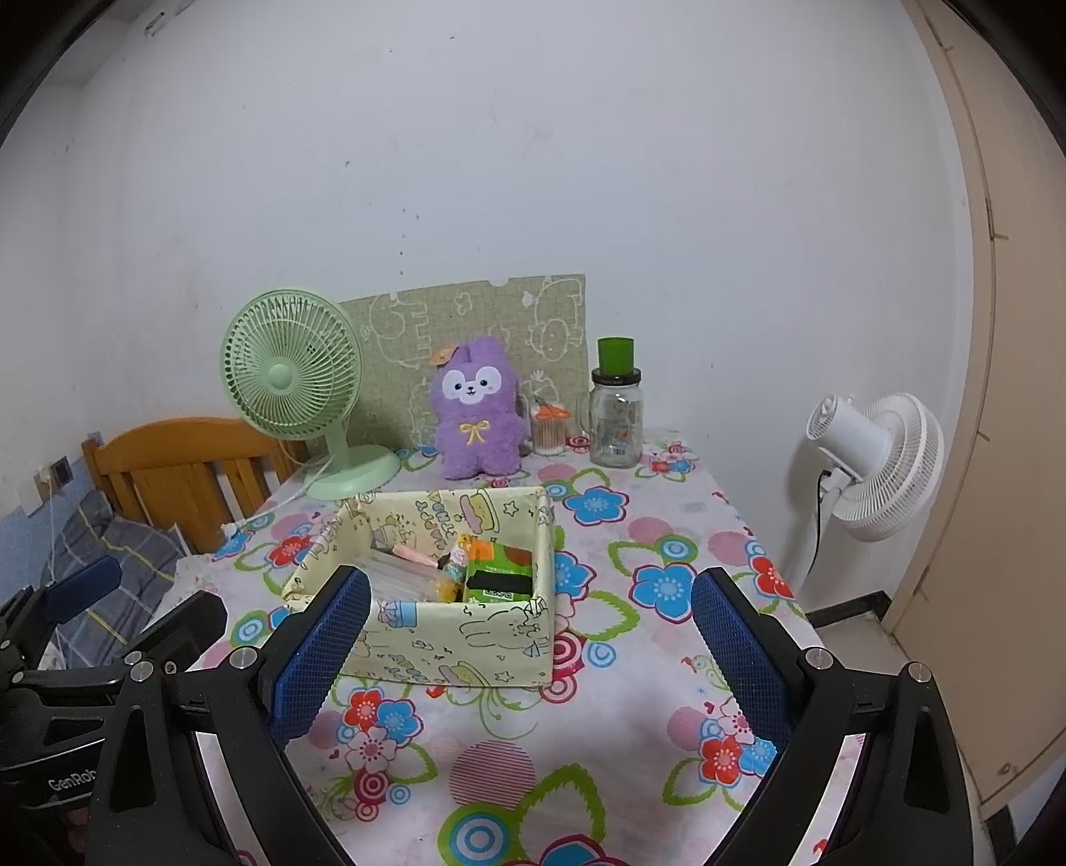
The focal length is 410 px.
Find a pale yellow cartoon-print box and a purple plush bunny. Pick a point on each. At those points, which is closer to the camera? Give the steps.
Pale yellow cartoon-print box: pixel (475, 645), depth ≈ 24.8 cm
Purple plush bunny: pixel (475, 389), depth ≈ 59.9 cm
Depths: 24.8 < 59.9
Closer: pale yellow cartoon-print box
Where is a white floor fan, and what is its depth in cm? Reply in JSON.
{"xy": [860, 446], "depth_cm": 52.7}
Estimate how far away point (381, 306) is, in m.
0.64
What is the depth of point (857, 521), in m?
0.54
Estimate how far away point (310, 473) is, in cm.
62.5
